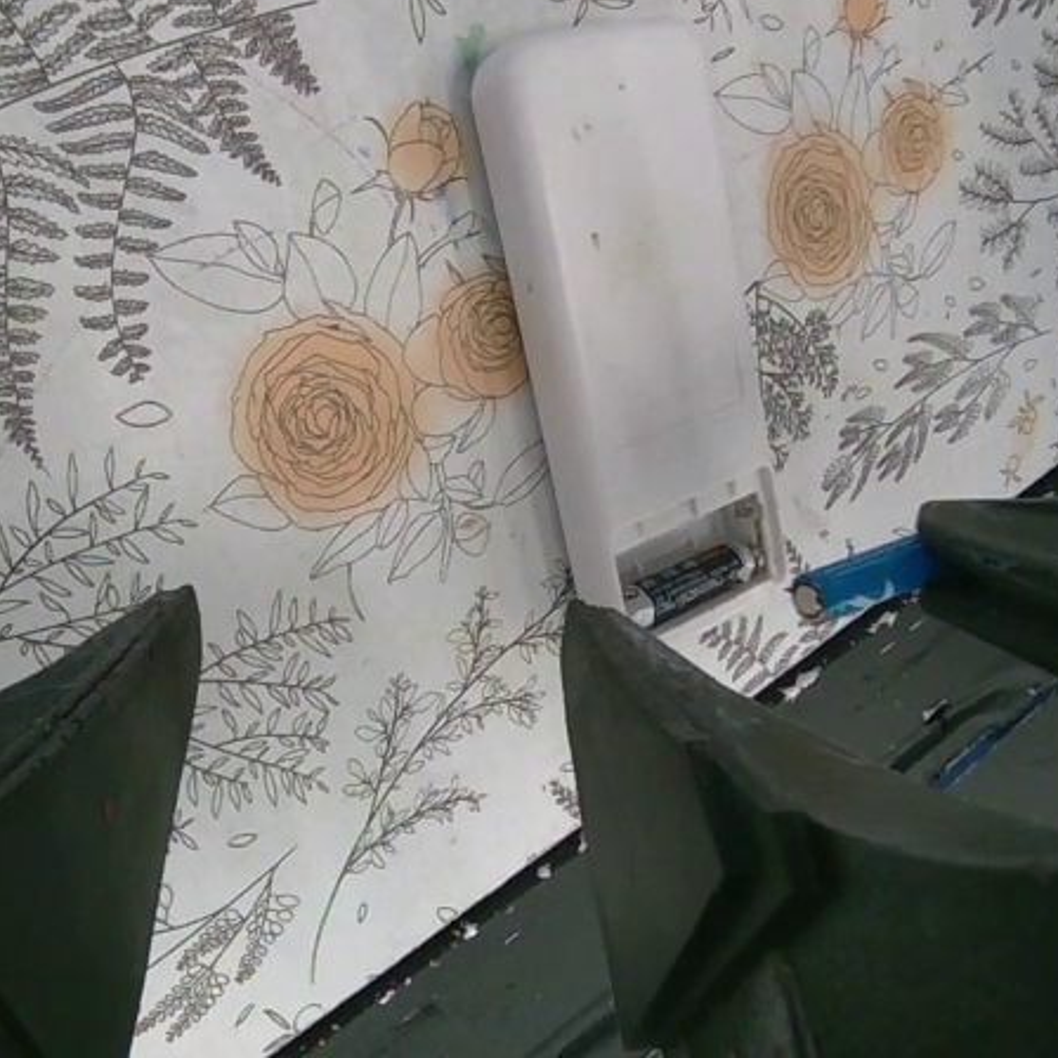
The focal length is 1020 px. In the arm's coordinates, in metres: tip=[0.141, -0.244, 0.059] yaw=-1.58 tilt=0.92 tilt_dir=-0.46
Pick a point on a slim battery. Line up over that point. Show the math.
Slim battery: at (681, 586)
Where the gripper would land: (255, 582)
Gap right in the image: about 0.097 m
Gap up in the image: about -0.006 m
Image right, in the arm's axes = (cos(yaw), sin(yaw)) = (cos(-1.58), sin(-1.58)) = (-0.009, -1.000)
Image up, in the arm's axes = (-sin(yaw), cos(yaw)) = (1.000, -0.009)
Move = gap right * image right + gap up * image up = 0.097 * (-0.009, -1.000) + (-0.006) * (1.000, -0.009) = (-0.007, -0.097) m
Target = tip + move = (0.141, -0.244) + (-0.007, -0.097) = (0.134, -0.341) m
Distance to move = sqrt((-0.007)^2 + (-0.097)^2) = 0.097 m
Already lined up (within 0.02 m)? 0.097 >= 0.02, so no
